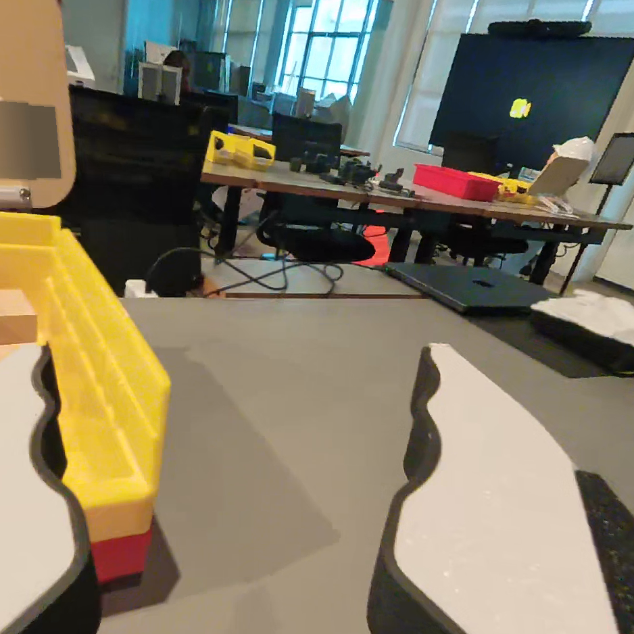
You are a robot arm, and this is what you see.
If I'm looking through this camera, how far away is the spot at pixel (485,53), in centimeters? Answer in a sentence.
The spot at pixel (485,53) sits 545.4 centimeters from the camera.

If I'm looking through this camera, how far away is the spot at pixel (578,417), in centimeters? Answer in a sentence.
The spot at pixel (578,417) sits 63.9 centimeters from the camera.

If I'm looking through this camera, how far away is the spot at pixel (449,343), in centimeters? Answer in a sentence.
The spot at pixel (449,343) sits 78.4 centimeters from the camera.

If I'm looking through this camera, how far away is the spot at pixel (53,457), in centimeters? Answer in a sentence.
The spot at pixel (53,457) sits 9.3 centimeters from the camera.

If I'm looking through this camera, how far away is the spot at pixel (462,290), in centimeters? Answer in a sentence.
The spot at pixel (462,290) sits 99.2 centimeters from the camera.

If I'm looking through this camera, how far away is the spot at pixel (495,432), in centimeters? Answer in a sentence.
The spot at pixel (495,432) sits 9.8 centimeters from the camera.

